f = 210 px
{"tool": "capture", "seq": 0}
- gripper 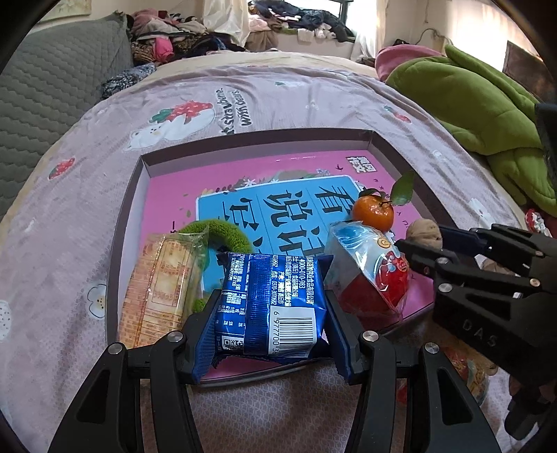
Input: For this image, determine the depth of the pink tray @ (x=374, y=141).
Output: The depth is 24.9 cm.
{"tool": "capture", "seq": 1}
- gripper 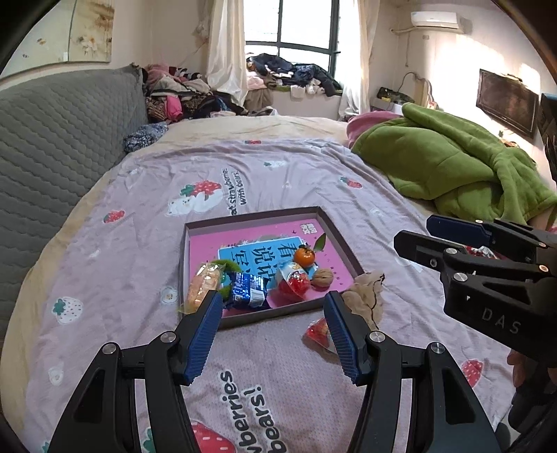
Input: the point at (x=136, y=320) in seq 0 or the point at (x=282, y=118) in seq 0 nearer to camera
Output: The point at (x=136, y=320) in seq 0 is closer.
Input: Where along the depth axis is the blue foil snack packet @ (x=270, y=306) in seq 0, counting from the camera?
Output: About 9.7 cm.
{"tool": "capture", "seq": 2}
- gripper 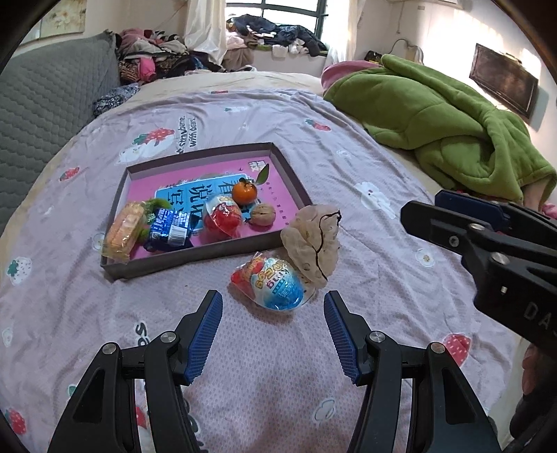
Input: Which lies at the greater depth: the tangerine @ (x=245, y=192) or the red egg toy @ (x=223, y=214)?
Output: The tangerine, it's more distant.
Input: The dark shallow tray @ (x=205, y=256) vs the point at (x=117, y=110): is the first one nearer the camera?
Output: Yep.
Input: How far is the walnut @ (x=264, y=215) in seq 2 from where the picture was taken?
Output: Approximately 28.4 cm.
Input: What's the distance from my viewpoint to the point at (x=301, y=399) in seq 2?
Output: Approximately 16.1 cm.
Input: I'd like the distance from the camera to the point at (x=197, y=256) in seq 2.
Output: The point at (x=197, y=256) in seq 2 sits about 24.9 cm away.
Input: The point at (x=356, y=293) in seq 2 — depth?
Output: Depth: 24.4 cm.
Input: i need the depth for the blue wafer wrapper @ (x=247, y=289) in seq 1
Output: It's 30.6 cm away.
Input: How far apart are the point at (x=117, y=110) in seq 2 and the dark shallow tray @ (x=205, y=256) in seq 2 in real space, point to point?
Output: Roughly 99.8 cm in a straight line.
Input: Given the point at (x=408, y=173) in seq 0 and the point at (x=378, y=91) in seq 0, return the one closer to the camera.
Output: The point at (x=408, y=173) in seq 0 is in front.
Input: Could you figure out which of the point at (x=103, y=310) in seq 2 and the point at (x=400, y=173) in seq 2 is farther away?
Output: That would be the point at (x=400, y=173) in seq 2.
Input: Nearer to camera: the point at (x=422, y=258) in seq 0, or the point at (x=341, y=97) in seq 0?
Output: the point at (x=422, y=258) in seq 0
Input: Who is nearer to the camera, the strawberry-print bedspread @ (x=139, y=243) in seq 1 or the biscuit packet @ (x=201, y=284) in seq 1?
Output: The biscuit packet is nearer the lens.
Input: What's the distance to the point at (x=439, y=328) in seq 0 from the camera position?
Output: Roughly 13.0 cm.
